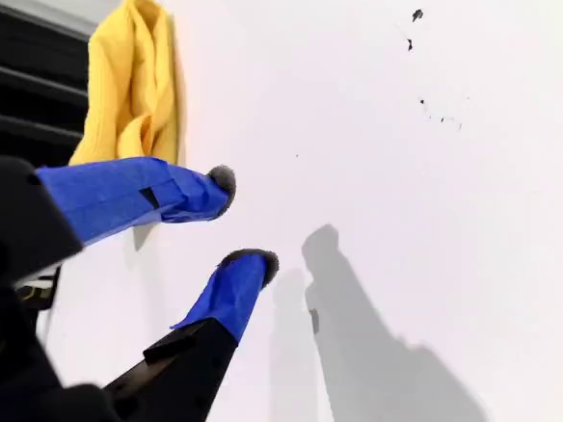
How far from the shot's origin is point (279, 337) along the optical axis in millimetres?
163

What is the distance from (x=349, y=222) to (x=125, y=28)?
0.896ft

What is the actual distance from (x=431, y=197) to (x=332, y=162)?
0.149ft

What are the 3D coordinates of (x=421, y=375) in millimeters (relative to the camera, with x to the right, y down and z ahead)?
(36, 43, 112)

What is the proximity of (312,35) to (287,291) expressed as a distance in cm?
10.4

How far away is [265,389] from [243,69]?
15.8 cm

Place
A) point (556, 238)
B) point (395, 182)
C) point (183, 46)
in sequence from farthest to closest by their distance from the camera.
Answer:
1. point (183, 46)
2. point (395, 182)
3. point (556, 238)

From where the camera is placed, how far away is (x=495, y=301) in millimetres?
99

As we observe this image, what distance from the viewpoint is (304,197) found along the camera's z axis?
0.542 ft

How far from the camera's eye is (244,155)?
21.3 cm

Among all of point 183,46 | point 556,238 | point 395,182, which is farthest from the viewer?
point 183,46

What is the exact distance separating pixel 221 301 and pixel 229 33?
0.19 meters

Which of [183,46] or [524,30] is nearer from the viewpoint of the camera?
[524,30]

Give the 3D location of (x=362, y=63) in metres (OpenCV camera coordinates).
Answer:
(0.028, -0.051, 0.150)

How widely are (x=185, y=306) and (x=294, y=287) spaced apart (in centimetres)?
10.3

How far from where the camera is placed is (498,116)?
10.6cm

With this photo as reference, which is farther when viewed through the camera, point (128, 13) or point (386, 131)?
point (128, 13)

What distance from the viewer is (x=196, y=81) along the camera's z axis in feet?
0.96

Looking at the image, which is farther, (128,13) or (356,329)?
(128,13)

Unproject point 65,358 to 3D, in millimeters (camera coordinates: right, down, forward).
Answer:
(-257, 176, 527)

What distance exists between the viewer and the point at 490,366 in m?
0.10

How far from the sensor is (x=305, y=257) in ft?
0.52

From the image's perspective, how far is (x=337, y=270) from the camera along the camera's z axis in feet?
0.47
